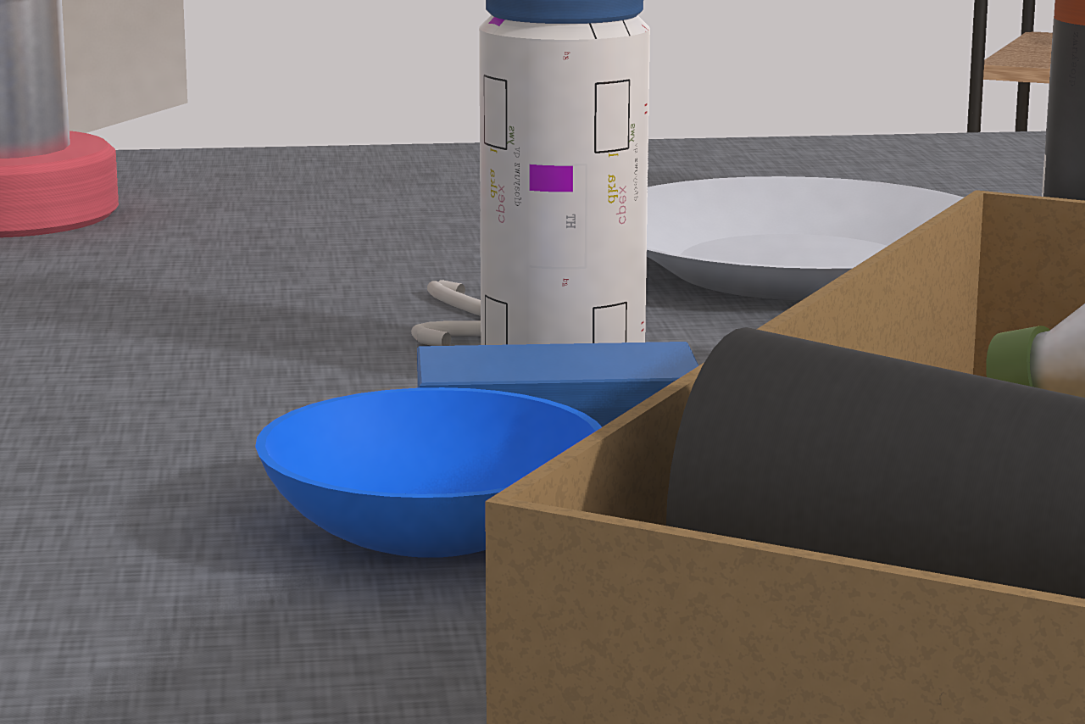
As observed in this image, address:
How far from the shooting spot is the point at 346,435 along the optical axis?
0.723 m

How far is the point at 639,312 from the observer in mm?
840

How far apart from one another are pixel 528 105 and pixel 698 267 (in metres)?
0.174

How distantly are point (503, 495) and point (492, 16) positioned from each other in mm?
353

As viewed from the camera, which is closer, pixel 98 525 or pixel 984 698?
pixel 984 698

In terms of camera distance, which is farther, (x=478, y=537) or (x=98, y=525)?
(x=98, y=525)

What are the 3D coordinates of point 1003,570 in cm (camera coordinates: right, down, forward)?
(10.2, 4.6, 49.6)

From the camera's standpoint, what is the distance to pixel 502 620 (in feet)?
1.647

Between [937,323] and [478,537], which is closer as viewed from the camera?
[478,537]

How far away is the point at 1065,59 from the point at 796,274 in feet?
0.638

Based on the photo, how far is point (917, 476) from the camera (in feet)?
1.652

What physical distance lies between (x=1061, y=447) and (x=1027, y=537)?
22mm

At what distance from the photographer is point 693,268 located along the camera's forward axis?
0.957 metres

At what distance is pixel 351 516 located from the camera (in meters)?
0.646

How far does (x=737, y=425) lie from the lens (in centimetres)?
52.1

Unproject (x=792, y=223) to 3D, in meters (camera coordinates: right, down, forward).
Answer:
(0.121, -0.067, 1.079)

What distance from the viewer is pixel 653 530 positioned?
1.571 ft

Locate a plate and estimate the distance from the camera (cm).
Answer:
(779, 230), 107.5 cm
